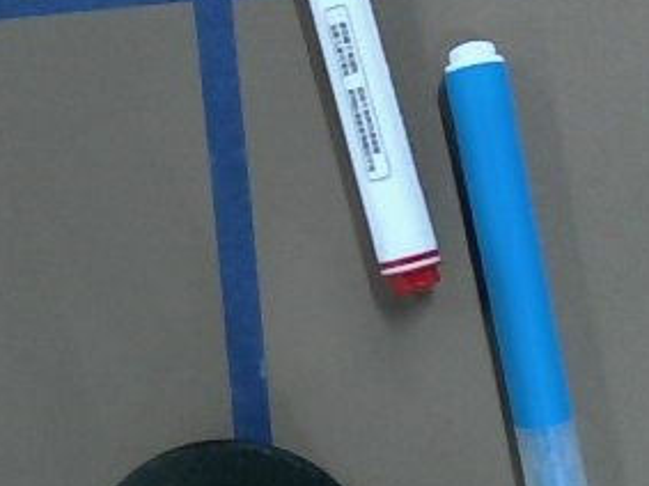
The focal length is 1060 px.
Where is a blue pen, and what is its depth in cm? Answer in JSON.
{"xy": [480, 85], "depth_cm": 26.1}
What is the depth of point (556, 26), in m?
0.273
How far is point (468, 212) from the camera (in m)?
0.275
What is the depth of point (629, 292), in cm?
27.4
